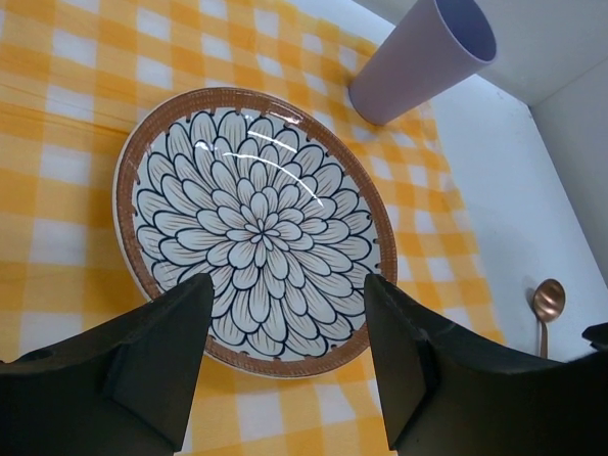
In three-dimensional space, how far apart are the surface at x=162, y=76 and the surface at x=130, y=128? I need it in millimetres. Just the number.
59

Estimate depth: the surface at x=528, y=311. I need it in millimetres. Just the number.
459

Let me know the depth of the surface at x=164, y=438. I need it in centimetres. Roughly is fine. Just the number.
10

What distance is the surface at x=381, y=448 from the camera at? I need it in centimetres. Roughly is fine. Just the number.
26

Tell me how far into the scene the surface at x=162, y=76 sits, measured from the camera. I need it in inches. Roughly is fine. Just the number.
12

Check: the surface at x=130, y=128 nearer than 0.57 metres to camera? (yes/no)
Yes

